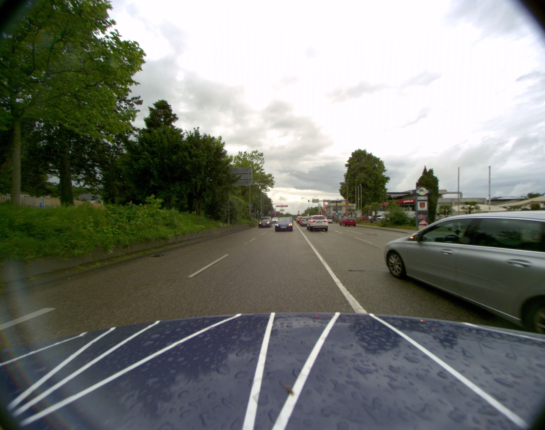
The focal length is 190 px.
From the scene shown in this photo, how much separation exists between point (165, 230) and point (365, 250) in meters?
10.4

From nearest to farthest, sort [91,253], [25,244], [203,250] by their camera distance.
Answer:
[25,244] < [91,253] < [203,250]

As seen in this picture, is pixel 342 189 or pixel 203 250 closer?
pixel 203 250

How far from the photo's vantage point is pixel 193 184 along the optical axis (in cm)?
1480

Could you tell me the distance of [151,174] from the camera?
1427cm

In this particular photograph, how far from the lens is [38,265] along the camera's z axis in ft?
16.2

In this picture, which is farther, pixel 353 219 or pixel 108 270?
pixel 353 219

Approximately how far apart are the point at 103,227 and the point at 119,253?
3.98 ft

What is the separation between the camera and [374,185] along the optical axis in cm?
4548

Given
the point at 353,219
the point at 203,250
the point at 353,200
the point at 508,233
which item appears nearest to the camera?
the point at 508,233

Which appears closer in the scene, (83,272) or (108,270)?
(83,272)

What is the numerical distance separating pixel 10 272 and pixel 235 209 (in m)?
17.6

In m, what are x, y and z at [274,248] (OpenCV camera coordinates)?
(0.03, 1.63, 9.83)

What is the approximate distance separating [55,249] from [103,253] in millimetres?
1387

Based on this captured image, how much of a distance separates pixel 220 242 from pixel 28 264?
8315mm

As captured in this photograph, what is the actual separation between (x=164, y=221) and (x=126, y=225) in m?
2.69

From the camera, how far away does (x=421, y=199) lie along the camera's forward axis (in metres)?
21.7

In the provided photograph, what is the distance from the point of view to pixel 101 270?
6.09m

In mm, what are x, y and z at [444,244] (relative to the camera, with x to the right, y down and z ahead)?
(2958, 483, 3319)

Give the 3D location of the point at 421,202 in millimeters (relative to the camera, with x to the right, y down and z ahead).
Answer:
(16781, -1622, 21771)

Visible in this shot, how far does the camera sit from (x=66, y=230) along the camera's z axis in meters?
5.89

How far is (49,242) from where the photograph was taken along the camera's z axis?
17.7 ft

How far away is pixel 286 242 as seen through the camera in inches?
472
